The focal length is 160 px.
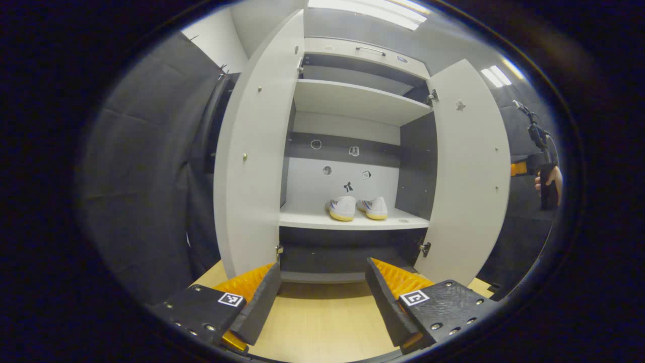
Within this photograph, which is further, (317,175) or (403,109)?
(317,175)

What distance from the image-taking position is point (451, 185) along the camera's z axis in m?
0.390

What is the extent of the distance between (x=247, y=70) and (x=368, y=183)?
695 mm

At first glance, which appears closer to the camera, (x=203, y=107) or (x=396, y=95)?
(x=396, y=95)

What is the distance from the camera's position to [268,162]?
11.60 inches

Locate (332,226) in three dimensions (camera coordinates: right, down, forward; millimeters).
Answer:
(30, 138, 448)

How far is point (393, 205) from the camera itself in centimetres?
76.1

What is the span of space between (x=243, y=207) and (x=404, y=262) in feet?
2.341

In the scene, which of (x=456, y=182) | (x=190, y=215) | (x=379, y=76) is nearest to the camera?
(x=456, y=182)

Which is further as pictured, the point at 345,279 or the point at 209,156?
the point at 209,156

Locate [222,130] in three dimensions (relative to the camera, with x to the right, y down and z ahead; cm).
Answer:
(-10.1, -6.2, 13.3)

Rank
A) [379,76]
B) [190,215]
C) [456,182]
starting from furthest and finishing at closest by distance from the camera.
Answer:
[190,215] → [379,76] → [456,182]

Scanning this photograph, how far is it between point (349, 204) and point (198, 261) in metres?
1.180

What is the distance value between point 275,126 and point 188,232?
107.3 centimetres

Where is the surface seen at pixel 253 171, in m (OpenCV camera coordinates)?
(-0.098, -0.021, 0.215)

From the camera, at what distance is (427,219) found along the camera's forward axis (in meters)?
0.508

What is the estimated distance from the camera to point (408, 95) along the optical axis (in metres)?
0.581

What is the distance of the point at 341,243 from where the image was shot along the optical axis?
2.456ft

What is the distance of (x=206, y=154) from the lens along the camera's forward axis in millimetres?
855

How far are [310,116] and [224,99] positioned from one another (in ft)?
2.781

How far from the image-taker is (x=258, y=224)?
254 mm

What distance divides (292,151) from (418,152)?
550mm

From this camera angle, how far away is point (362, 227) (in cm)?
45.3
